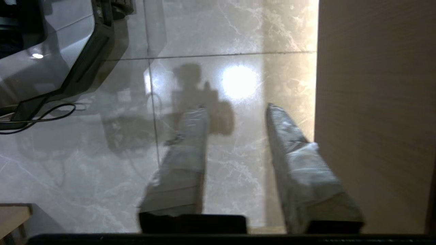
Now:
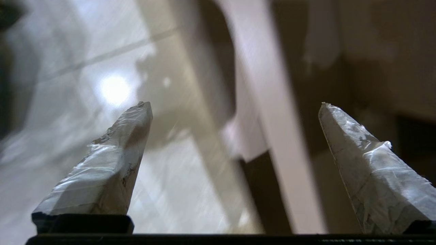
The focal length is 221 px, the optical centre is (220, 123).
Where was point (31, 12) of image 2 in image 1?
[135, 12]
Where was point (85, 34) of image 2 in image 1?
[165, 38]
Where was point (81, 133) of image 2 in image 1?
[133, 107]
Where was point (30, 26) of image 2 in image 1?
[131, 21]
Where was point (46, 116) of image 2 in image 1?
[114, 87]
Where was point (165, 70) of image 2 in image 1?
[212, 81]
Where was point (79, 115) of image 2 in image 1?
[137, 94]
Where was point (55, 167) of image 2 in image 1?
[104, 127]
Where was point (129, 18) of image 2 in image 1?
[200, 36]
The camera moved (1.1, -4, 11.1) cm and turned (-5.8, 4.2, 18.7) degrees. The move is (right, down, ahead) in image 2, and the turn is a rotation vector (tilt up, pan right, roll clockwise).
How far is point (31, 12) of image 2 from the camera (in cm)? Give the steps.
Match in image 1: (135, 12)
Lens distortion: small
Without the rotation = (135, 12) rotated by (5.8, -4.2, -18.7) degrees = (73, 18)
Disparity in x = 73 - 31 = 42 px
Pixels from centre = 73 - 220 = -147 px
Depth = (focal length * move right - pixels from centre * move ahead) / disparity = (221 * 1.1 - (-147) * 11.1) / 42 = (243.1 - (-1631.7)) / 42 = 1874.8 / 42 = 44.6 cm
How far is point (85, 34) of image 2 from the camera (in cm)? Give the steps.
Match in image 1: (165, 38)
Lens distortion: small
Without the rotation = (165, 38) rotated by (5.8, -4.2, -18.7) degrees = (115, 36)
Disparity in x = 115 - 85 = 30 px
Pixels from centre = 115 - 220 = -105 px
Depth = (focal length * move right - pixels from centre * move ahead) / disparity = (221 * 1.1 - (-105) * 11.1) / 30 = (243.1 - (-1165.5)) / 30 = 1408.6 / 30 = 47.0 cm
